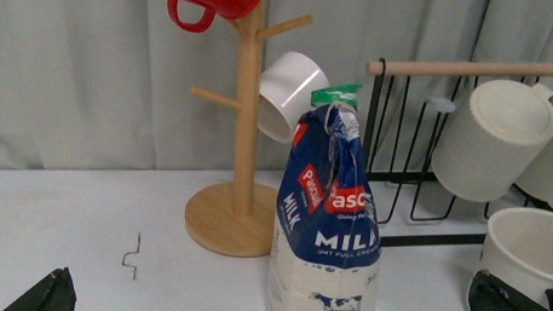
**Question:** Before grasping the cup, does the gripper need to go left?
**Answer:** no

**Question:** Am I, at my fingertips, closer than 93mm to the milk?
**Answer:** no

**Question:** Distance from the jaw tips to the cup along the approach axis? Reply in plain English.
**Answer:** Along the tool axis, the cup sits beyond the tool tip by 252mm.

